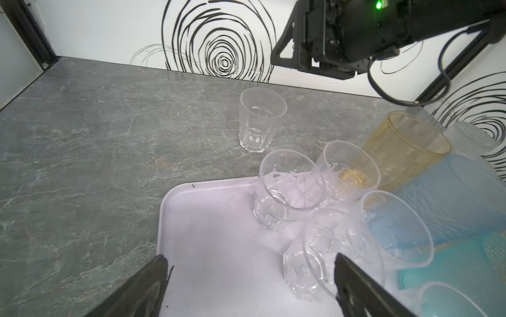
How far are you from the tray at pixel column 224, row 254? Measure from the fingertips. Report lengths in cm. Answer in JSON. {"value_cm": 15.8}
